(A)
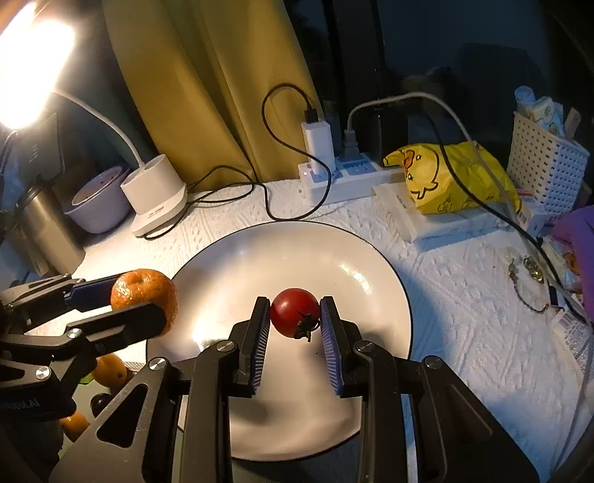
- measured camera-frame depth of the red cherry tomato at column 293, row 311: 0.110 meters
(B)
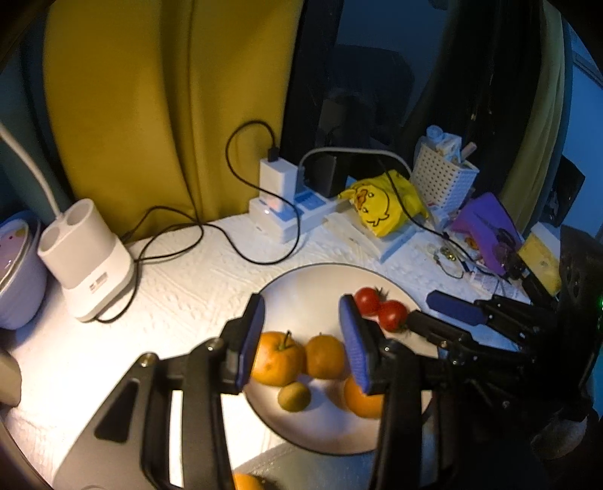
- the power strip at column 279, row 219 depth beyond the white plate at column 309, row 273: 0.056 meters
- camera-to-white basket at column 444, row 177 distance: 0.325 meters
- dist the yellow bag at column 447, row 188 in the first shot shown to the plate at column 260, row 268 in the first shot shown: 0.172 meters
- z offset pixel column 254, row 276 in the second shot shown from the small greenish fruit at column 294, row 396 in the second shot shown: 0.106 meters
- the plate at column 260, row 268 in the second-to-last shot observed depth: 0.191 meters
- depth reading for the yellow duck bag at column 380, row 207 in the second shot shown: 0.277 meters
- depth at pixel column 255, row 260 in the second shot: 0.260 meters
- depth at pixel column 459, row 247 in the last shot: 0.254 meters
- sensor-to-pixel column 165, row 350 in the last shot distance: 0.165 meters
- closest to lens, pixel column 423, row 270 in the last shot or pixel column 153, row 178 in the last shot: pixel column 153, row 178 in the last shot
